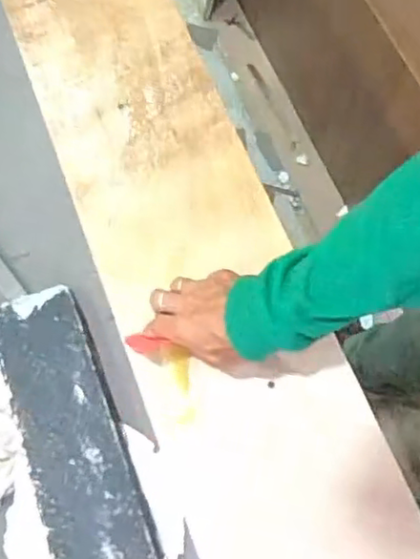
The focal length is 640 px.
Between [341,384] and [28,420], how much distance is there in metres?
0.31

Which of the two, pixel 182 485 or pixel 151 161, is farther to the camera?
pixel 151 161

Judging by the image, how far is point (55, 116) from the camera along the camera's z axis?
734mm

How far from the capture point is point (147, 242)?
2.324 ft

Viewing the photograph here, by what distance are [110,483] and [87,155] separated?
0.35 meters

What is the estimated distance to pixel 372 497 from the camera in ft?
2.03

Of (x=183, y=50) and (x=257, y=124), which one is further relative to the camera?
(x=257, y=124)

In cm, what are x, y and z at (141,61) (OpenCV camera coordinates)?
(-8.3, -26.7, 76.3)

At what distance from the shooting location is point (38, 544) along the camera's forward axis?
62.9 centimetres

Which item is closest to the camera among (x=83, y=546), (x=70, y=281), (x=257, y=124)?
(x=83, y=546)

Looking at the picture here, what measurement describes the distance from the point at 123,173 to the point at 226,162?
11.8cm

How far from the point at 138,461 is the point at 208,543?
0.10m

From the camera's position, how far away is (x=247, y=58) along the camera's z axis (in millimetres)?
1534

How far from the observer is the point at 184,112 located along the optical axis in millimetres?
745

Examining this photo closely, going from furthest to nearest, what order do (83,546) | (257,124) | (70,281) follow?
(257,124) > (70,281) > (83,546)

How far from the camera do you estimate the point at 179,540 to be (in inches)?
24.80

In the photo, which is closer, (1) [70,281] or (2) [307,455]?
(2) [307,455]

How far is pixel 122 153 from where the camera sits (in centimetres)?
72.4

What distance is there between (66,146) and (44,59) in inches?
4.81

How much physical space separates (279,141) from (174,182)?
0.83m

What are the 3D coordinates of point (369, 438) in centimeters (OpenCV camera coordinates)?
(15.6, 15.4, 63.4)

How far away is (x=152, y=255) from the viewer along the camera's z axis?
0.71 m

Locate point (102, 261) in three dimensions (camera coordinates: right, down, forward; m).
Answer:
(-0.119, -0.020, 0.702)
